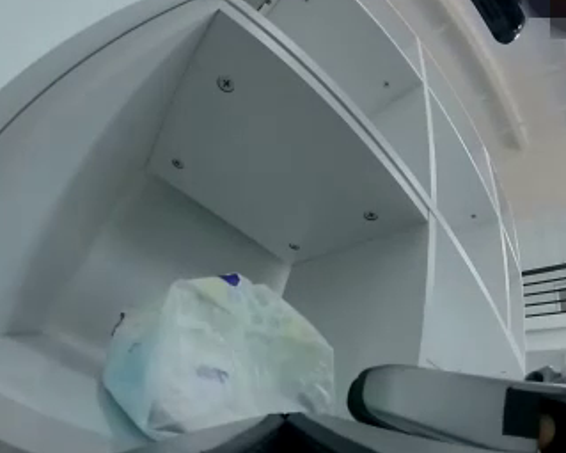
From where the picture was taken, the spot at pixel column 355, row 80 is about 48.4 cm away.
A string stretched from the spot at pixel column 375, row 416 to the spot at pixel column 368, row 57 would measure 52.9 cm.
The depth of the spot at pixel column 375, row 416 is 9.5 cm.
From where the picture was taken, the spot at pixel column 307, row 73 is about 19.4 cm away.
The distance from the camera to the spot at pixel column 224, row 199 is 33.3 cm.
